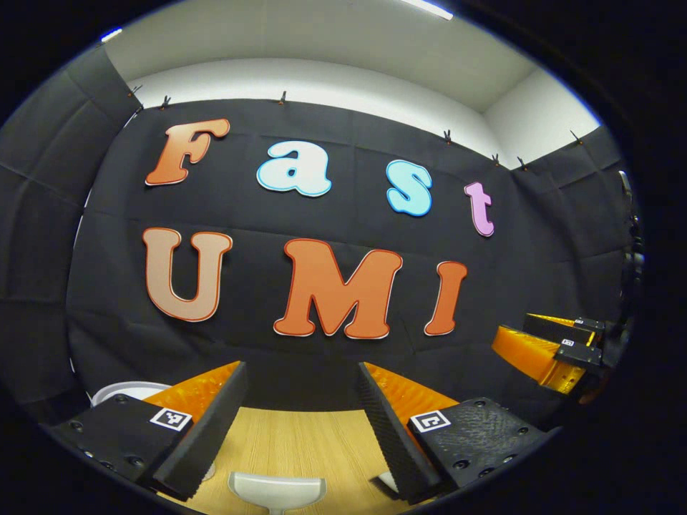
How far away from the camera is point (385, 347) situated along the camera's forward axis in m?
0.544

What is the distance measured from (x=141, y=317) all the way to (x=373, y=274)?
0.602 meters

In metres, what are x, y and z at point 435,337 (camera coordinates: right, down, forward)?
(0.254, 0.235, 0.544)

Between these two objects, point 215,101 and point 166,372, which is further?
point 215,101

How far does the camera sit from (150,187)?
0.433 meters

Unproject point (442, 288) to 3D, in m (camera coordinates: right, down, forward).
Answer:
(0.271, 0.092, 0.574)

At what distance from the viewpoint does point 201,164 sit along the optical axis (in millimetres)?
486

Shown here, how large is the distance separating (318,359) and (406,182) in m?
0.583

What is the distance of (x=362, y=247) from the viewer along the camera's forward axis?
21.86 inches

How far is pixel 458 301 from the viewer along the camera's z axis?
581 mm

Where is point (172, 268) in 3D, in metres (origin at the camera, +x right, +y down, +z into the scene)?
(-0.396, 0.029, 0.425)

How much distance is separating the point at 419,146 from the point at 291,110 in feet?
1.466

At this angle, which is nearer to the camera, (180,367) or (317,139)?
(180,367)

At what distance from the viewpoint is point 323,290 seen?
515 millimetres

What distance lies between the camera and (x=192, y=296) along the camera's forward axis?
16.91 inches

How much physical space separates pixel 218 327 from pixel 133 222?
400 mm

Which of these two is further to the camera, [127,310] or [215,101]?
[215,101]

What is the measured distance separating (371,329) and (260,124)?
2.413 ft

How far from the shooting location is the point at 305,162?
0.556 meters

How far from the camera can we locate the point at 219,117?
0.520 m

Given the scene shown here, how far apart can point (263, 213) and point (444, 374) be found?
690mm
